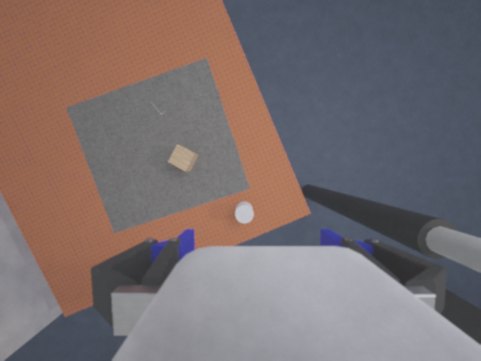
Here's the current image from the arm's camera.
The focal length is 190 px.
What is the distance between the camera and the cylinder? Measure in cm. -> 40.5
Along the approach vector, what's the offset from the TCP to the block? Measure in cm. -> 25.8
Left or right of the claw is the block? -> left
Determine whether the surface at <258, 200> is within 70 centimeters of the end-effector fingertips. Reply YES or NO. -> YES
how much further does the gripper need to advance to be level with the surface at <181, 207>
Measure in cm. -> 29.7
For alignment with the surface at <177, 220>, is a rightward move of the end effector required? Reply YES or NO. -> NO
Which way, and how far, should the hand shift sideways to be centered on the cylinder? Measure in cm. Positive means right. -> -0.8
